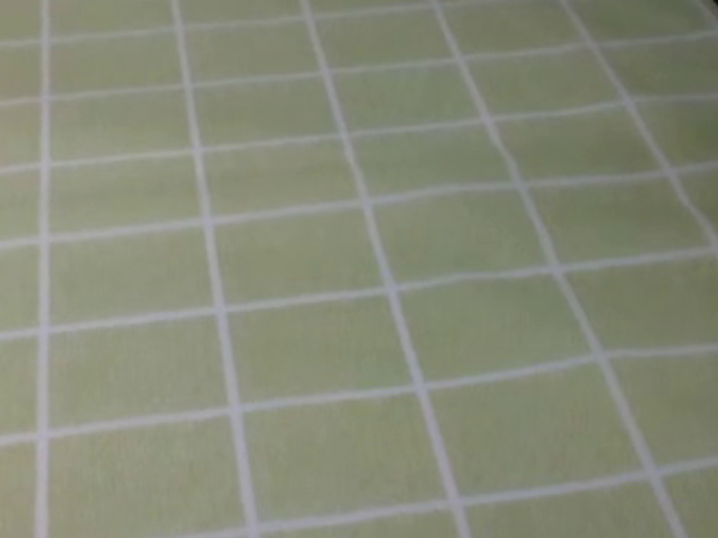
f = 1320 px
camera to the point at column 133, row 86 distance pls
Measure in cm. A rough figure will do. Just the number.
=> 47
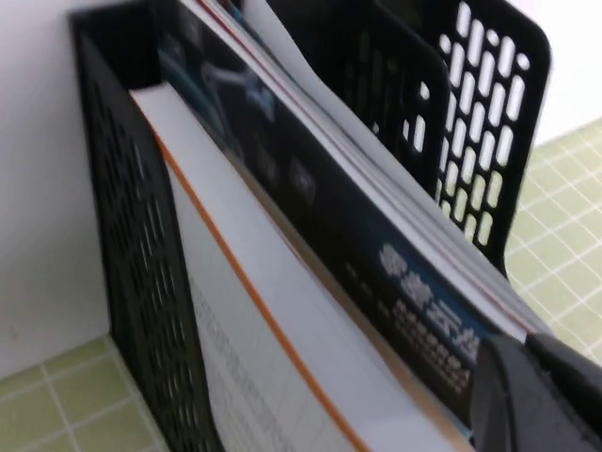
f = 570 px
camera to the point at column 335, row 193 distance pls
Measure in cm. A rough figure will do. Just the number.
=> 21
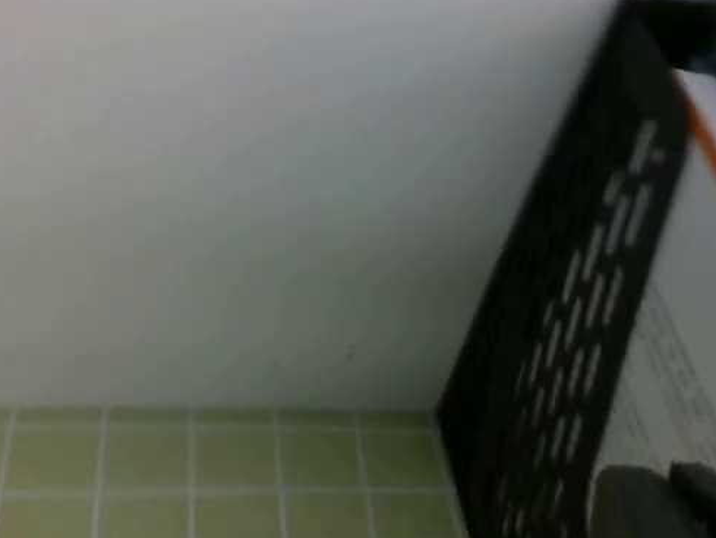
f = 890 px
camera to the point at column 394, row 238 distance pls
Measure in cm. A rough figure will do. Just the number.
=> 46
